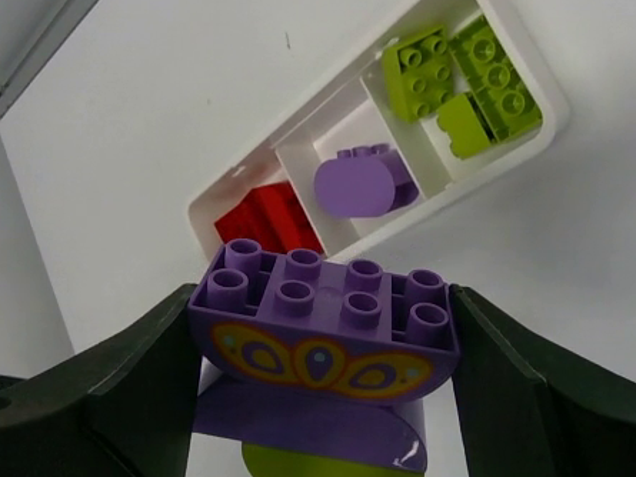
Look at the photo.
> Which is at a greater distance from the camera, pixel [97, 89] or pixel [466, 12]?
pixel [97, 89]
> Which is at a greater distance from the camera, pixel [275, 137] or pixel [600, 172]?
pixel [275, 137]
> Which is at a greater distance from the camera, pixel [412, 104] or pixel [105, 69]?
pixel [105, 69]
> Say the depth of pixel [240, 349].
about 13.0 cm
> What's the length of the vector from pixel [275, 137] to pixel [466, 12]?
about 14.0 cm
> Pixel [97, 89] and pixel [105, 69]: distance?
about 2.7 cm
